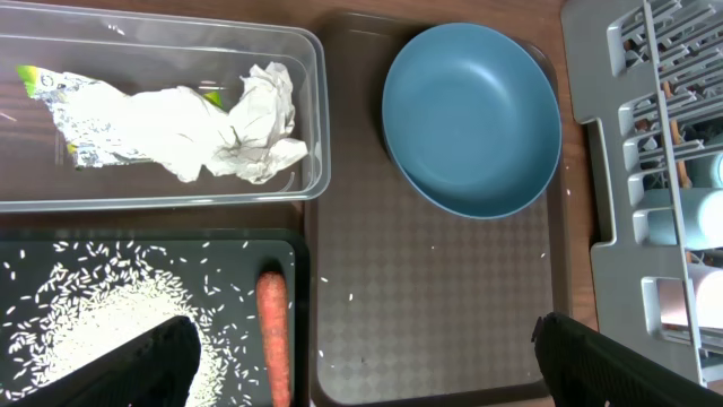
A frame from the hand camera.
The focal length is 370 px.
From the fingertips, the distance to the carrot @ (269, 286) comes to 9.6 inches.
